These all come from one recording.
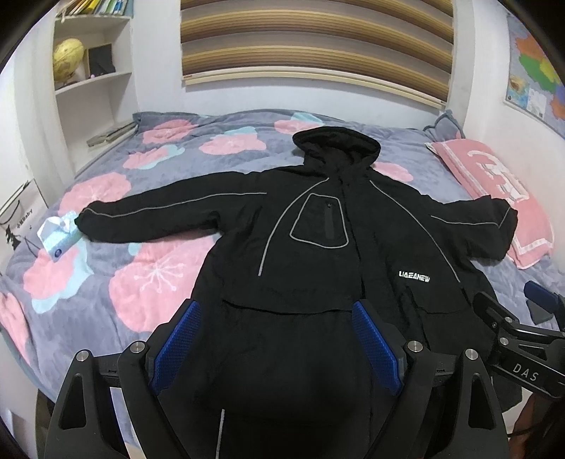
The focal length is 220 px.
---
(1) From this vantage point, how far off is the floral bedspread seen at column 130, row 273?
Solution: 12.5 inches
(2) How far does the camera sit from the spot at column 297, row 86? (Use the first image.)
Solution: 33.2 inches
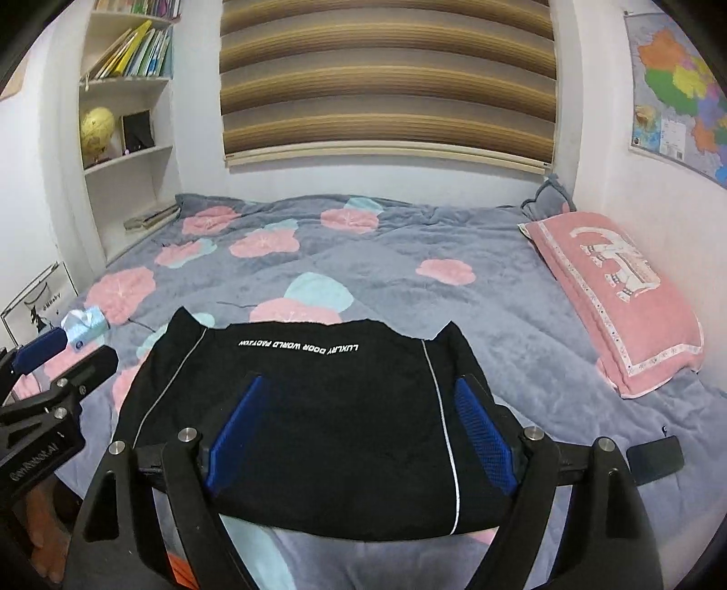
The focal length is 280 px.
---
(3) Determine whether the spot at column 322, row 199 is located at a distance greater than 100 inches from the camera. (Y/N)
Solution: N
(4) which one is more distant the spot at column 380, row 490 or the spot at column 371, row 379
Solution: the spot at column 371, row 379
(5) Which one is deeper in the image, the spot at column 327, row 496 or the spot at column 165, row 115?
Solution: the spot at column 165, row 115
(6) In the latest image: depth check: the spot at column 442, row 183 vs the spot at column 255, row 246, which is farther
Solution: the spot at column 442, row 183
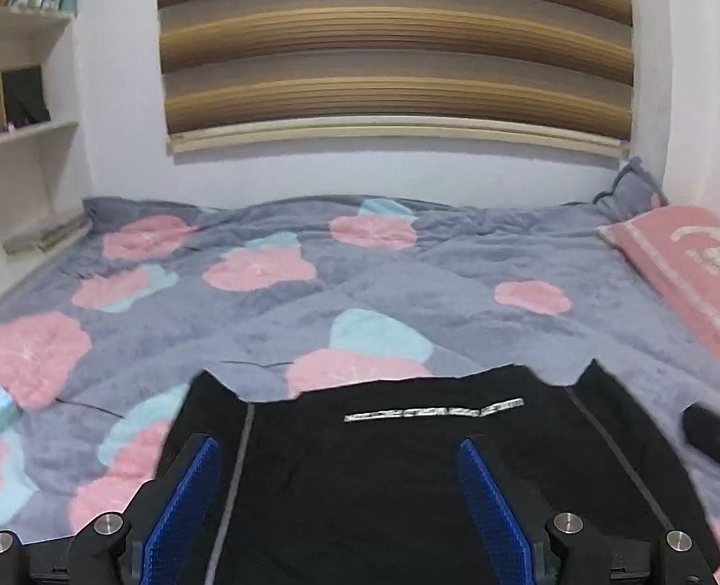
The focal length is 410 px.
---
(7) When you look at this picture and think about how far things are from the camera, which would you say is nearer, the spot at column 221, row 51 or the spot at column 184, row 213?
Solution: the spot at column 221, row 51
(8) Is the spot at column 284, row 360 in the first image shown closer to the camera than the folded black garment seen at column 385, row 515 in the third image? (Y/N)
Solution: Y
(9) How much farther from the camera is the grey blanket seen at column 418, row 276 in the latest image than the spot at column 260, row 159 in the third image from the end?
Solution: 7.3 inches
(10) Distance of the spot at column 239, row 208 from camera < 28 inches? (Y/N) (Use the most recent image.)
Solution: N
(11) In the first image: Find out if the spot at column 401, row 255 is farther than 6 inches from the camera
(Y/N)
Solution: Y
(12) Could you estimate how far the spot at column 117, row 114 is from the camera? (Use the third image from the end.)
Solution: 33.4 inches
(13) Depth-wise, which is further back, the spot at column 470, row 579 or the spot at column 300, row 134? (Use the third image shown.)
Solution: the spot at column 300, row 134
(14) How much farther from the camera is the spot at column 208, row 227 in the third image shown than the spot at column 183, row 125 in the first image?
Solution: 6.9 inches
